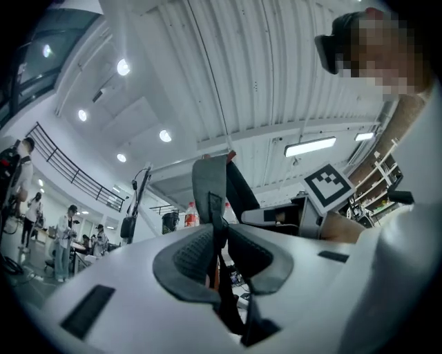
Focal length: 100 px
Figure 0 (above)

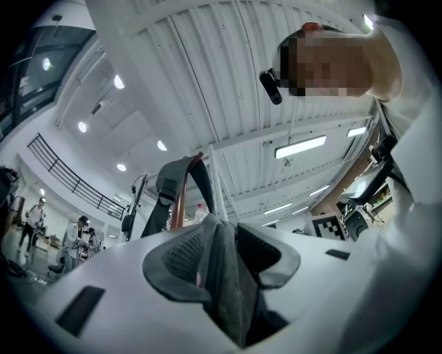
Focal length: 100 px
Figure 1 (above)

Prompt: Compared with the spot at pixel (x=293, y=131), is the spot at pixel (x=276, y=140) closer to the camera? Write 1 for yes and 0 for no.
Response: 0

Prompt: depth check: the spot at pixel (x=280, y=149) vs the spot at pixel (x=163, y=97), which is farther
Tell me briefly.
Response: Probably the spot at pixel (x=280, y=149).

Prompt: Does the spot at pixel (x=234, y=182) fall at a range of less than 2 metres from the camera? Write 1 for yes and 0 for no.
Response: 0

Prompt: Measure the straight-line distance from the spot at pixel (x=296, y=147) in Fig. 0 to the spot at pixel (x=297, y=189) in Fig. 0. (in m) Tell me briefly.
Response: I'd say 2.89 metres.

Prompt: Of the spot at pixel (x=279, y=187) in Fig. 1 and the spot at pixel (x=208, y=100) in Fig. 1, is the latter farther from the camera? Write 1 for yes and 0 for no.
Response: 0

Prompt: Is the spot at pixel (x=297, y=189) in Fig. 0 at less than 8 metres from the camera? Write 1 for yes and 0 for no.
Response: 1

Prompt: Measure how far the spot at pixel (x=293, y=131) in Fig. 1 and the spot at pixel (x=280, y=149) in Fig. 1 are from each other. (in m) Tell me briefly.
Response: About 0.42 metres.

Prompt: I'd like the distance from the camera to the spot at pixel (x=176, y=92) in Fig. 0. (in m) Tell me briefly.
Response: Somewhere near 0.96 metres.

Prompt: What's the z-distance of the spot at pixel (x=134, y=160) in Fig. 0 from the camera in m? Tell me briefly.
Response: Maybe 1.78 metres.

